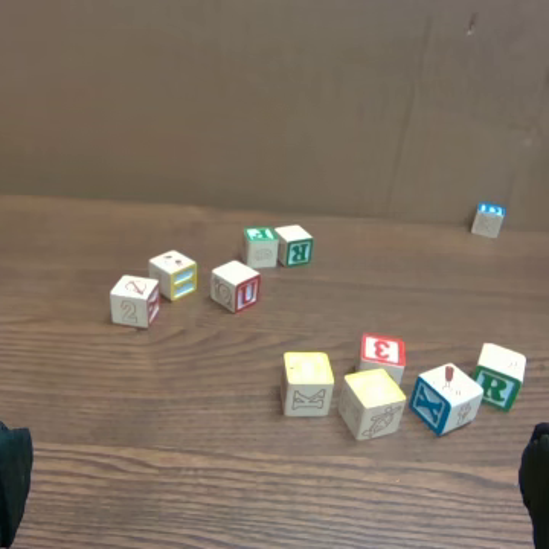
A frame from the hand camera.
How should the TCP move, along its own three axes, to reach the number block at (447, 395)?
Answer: Right 4.7 inches, down 5.2 inches and forward 7.0 inches
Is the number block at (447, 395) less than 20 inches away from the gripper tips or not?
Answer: Yes
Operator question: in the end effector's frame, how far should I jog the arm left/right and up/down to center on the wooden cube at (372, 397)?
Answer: Right 2.8 inches and down 5.1 inches
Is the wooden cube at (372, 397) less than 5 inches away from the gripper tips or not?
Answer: No
